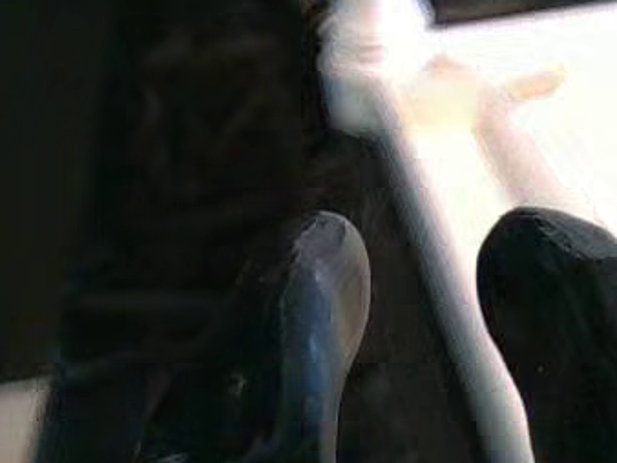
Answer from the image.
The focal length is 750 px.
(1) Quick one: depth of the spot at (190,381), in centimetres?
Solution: 7.0 centimetres
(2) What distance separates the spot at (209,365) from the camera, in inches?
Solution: 2.8 inches
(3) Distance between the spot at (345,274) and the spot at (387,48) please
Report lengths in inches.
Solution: 10.5 inches
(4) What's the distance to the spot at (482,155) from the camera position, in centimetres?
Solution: 30.6 centimetres
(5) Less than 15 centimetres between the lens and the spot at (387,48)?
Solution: no
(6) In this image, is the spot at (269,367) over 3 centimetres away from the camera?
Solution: yes
